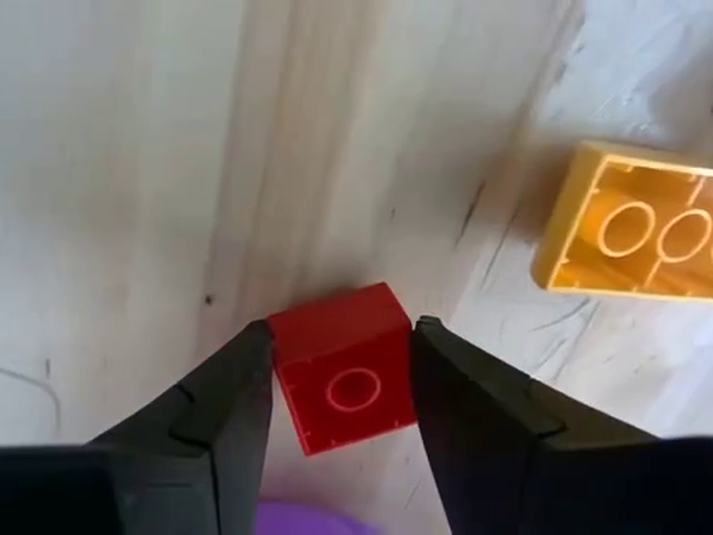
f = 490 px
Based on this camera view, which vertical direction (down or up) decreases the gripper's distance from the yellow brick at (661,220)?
up

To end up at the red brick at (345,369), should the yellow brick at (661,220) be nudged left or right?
left

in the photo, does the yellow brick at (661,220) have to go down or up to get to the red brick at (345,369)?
down

